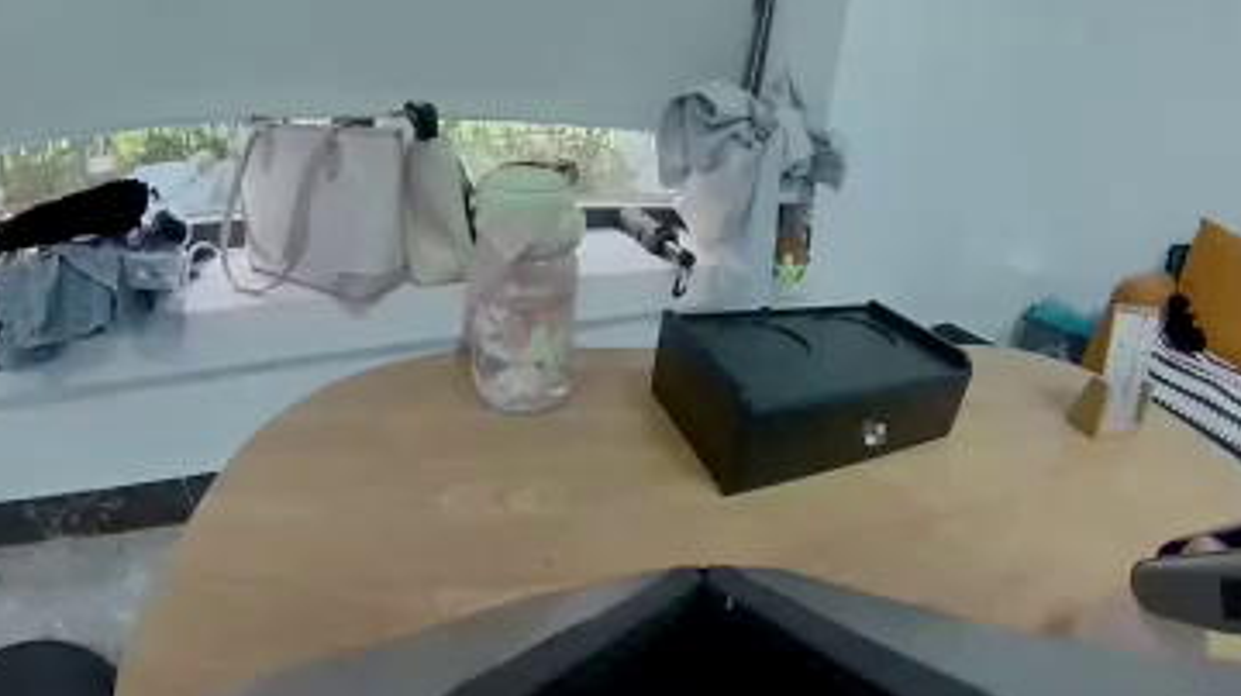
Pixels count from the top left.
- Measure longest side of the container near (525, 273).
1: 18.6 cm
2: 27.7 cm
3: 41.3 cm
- 1
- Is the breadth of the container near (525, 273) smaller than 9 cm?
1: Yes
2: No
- 1
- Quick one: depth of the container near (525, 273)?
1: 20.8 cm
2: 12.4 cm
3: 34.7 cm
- 3
